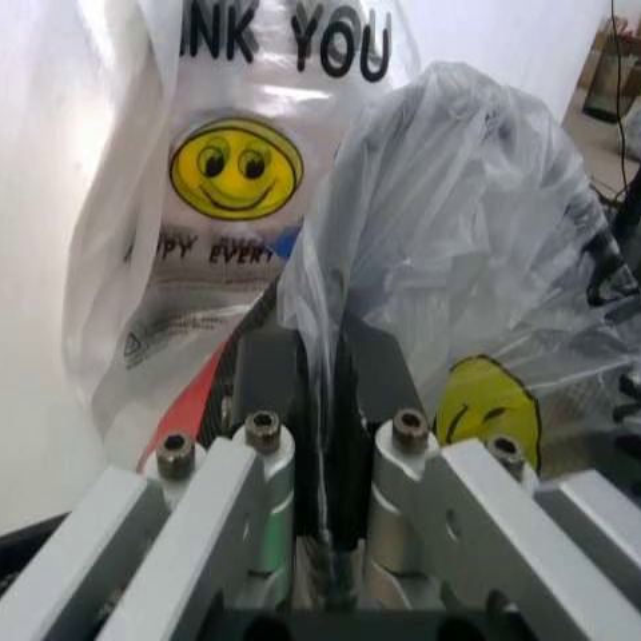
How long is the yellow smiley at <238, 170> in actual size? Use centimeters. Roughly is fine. It's about 11 cm long.
